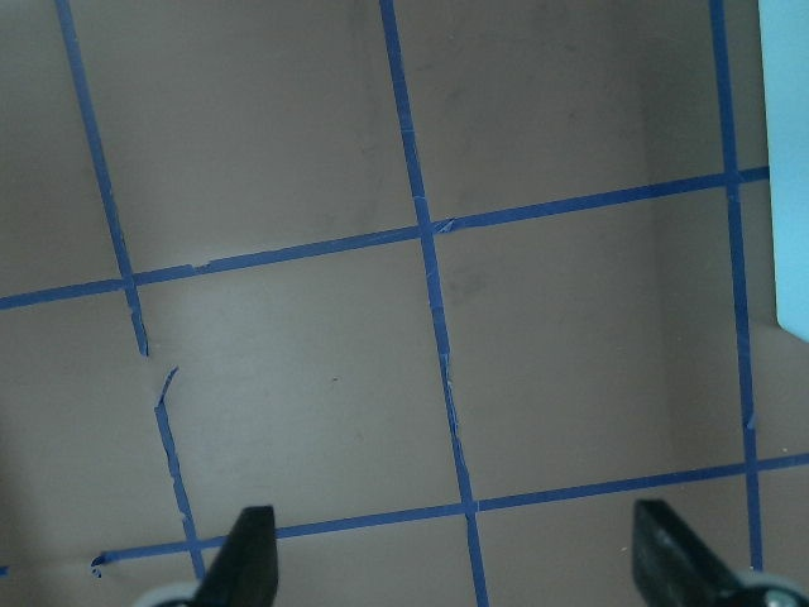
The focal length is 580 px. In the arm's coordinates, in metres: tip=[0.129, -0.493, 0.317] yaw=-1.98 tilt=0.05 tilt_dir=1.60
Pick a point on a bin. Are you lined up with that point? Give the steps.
Bin: at (791, 151)
Where the gripper would land: (441, 330)
Gap right in the picture ~ 0.247 m
Gap up in the picture ~ 0.131 m
Picture right, in the arm's axes = (cos(yaw), sin(yaw)) = (cos(-1.98), sin(-1.98)) = (-0.398, -0.917)
Picture up, in the arm's axes = (-sin(yaw), cos(yaw)) = (0.917, -0.398)
Move = gap right * picture right + gap up * picture up = 0.247 * (-0.398, -0.917) + 0.131 * (0.917, -0.398) = (0.022, -0.279) m
Target = tip + move = (0.129, -0.493) + (0.022, -0.279) = (0.151, -0.772) m
Distance to move = sqrt(0.022**2 + (-0.279)**2) = 0.280 m
Lined up (within 0.02 m)? 0.280 >= 0.02, so no
